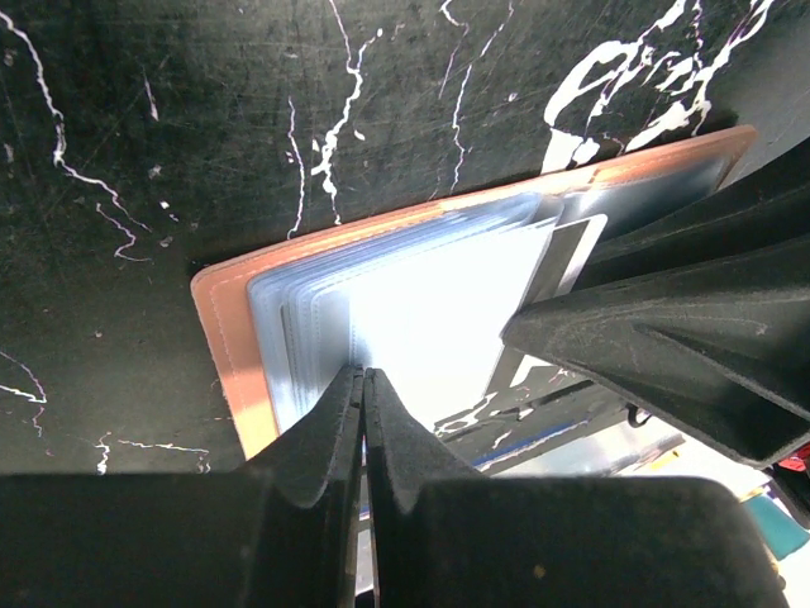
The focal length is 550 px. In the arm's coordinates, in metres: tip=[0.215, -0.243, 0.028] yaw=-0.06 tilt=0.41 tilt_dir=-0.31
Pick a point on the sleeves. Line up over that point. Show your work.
Sleeves: pixel (580, 240)
Going straight down, the gripper lands at: (340, 332)
Offset right in the picture: about 0.069 m
Offset up in the picture: about 0.019 m
Picture right, in the arm's axes = (cos(yaw), sin(yaw)) = (cos(-0.06), sin(-0.06)) = (0.998, -0.060)
Picture up, in the arm's axes = (-sin(yaw), cos(yaw)) = (0.060, 0.998)
Move = offset right * picture right + offset up * picture up = 0.069 * (0.998, -0.060) + 0.019 * (0.060, 0.998) = (0.070, 0.015) m
Goal = tip + move = (0.215, -0.243) + (0.070, 0.015) = (0.285, -0.228) m
Length of the move = sqrt(0.070^2 + 0.015^2) = 0.072 m
Lined up before moving (within 0.02 m)? 0.072 >= 0.02, so no
